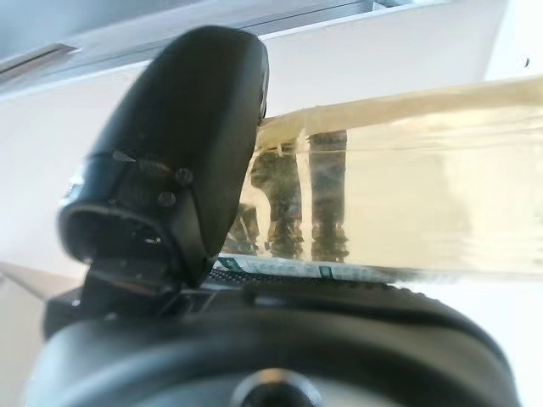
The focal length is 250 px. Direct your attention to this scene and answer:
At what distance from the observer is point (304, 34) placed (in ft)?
0.685

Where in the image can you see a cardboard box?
(407, 195)

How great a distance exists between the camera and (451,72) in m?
0.215

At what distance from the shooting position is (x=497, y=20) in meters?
0.185
